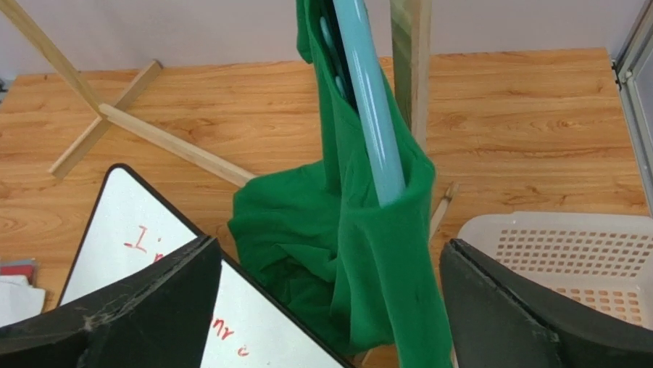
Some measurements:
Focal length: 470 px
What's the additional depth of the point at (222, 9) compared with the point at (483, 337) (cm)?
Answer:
65.6
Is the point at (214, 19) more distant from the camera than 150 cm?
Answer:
no
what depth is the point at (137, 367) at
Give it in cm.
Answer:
8.8
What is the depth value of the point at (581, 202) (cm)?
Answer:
62.8
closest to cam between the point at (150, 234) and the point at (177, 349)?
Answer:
point at (177, 349)
